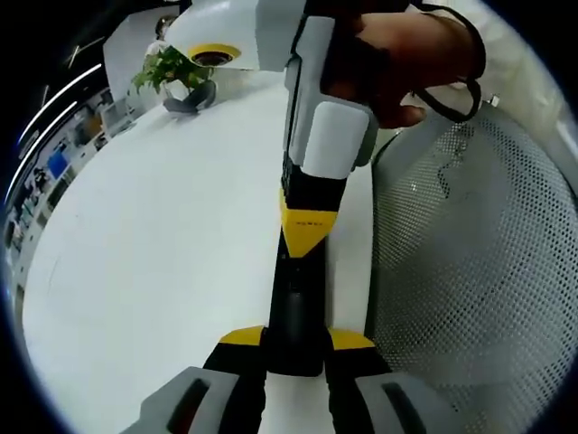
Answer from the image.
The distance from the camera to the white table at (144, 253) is 0.160 metres.
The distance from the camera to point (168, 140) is 0.322 metres.
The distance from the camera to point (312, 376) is 0.100 metres.
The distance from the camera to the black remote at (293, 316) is 0.123 metres.
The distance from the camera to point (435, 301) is 0.101 metres.
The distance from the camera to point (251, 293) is 0.142 metres.
